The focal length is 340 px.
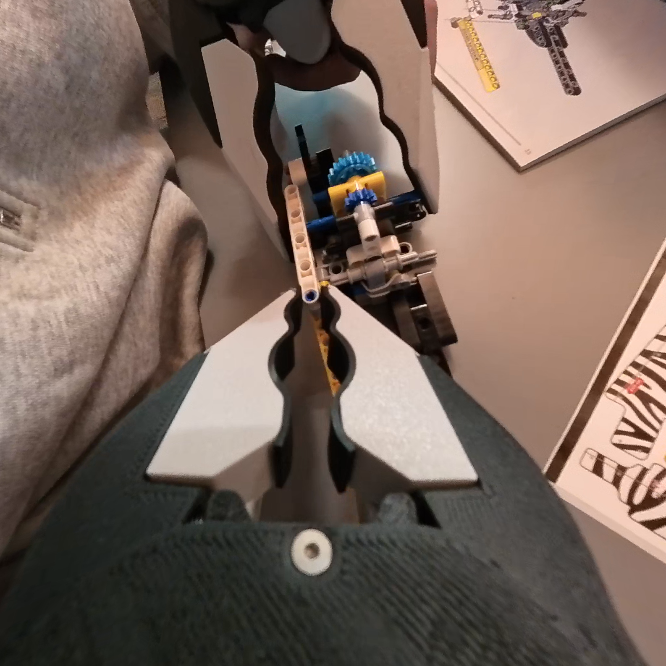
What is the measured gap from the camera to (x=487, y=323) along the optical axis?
0.579 feet

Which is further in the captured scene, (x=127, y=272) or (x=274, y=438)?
(x=127, y=272)

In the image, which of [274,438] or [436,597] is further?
[274,438]

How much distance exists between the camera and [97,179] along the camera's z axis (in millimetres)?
183

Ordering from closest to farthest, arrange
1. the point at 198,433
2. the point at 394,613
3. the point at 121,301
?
the point at 394,613 → the point at 198,433 → the point at 121,301

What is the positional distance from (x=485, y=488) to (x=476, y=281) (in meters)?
0.14

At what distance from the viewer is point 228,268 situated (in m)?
0.22

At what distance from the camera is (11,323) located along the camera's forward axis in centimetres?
12.5

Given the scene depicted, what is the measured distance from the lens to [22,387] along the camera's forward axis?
121mm

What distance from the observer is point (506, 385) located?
16.6 cm

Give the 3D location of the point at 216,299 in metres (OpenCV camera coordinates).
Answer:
(-0.076, -0.023, 0.214)

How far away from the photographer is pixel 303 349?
0.629 feet

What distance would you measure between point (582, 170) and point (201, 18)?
8.13 inches

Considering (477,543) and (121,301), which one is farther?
(121,301)

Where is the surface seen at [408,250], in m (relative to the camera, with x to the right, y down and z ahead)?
(0.037, -0.042, 0.169)

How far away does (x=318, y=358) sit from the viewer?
18.9cm

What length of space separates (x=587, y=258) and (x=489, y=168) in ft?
0.24

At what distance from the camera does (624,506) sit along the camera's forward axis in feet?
0.48

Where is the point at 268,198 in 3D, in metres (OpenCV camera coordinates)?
(-0.033, -0.068, 0.165)

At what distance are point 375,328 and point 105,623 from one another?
85 millimetres

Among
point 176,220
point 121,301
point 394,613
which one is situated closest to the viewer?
point 394,613

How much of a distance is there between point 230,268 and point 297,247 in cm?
8.4

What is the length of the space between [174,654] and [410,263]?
0.14 metres
